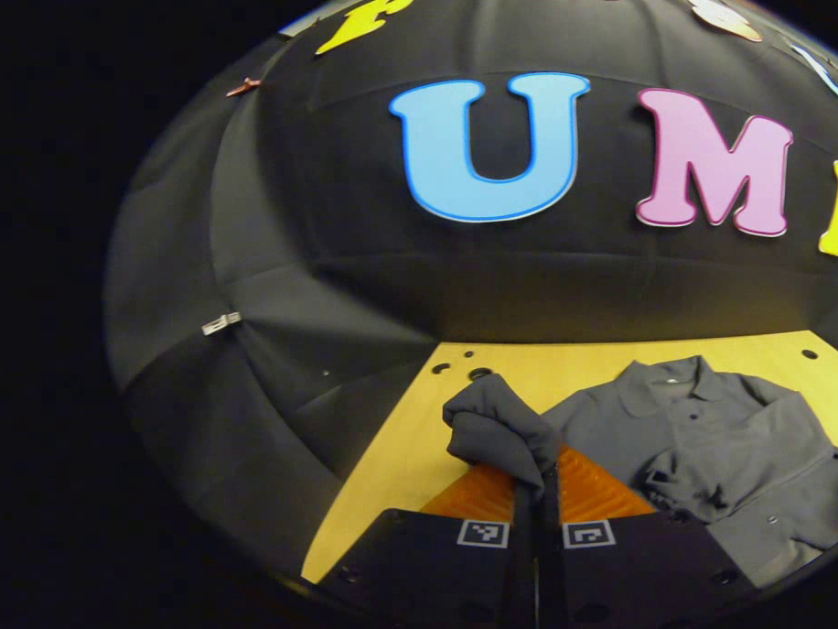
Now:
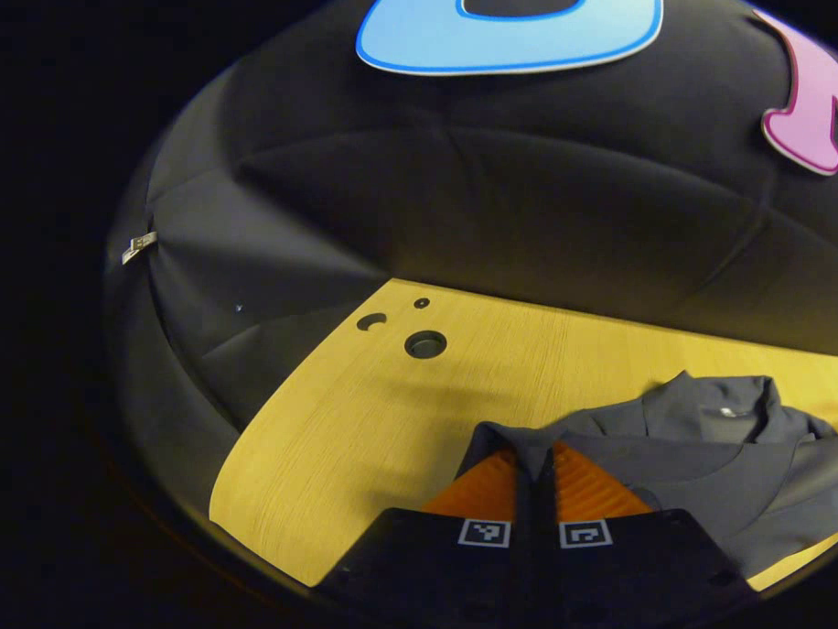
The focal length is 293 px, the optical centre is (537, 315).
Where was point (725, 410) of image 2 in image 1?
[671, 380]
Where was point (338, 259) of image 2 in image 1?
[401, 331]
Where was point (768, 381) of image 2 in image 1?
[699, 358]
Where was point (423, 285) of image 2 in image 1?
[464, 343]
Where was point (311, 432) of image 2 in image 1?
[428, 427]
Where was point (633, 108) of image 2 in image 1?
[568, 229]
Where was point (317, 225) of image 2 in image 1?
[390, 309]
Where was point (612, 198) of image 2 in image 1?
[568, 276]
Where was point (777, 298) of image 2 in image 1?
[690, 305]
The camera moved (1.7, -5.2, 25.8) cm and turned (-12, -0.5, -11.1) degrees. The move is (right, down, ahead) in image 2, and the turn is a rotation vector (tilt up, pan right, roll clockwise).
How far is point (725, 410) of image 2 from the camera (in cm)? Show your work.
Match in image 1: (671, 380)
Lens distortion: too large to triangulate
Estimated depth ≈ 28.1 cm
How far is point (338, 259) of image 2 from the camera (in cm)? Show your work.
Match in image 1: (401, 331)
Lens distortion: too large to triangulate
Estimated depth ≈ 37.7 cm
